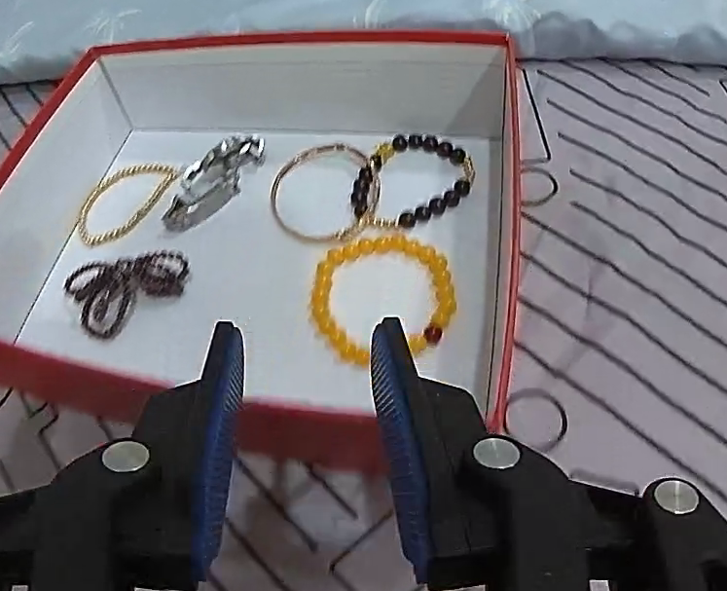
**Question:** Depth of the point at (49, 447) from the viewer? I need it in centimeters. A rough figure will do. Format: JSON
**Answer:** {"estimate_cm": 23}

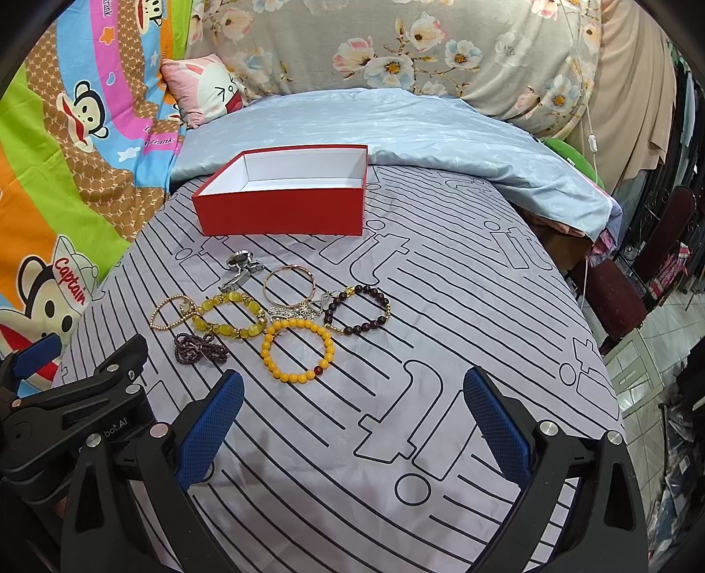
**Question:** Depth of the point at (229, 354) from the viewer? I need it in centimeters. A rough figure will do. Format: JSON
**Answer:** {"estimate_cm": 23}

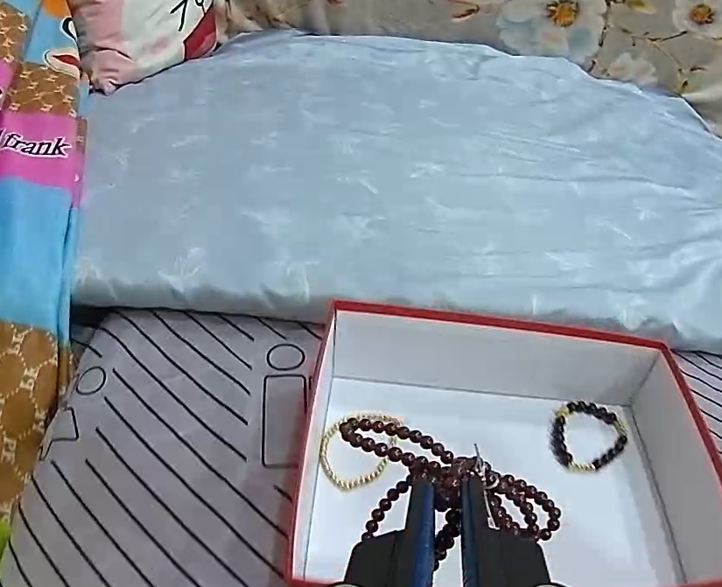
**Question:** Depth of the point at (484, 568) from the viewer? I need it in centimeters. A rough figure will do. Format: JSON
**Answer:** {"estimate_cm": 8}

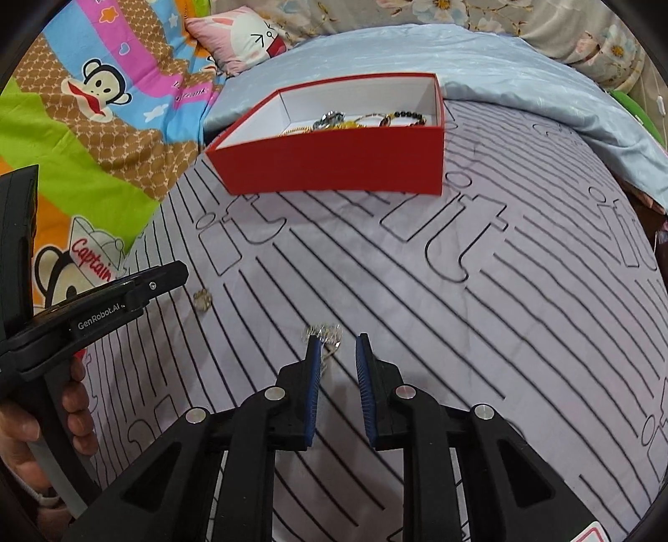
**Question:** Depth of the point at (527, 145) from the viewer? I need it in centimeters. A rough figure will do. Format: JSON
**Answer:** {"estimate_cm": 21}

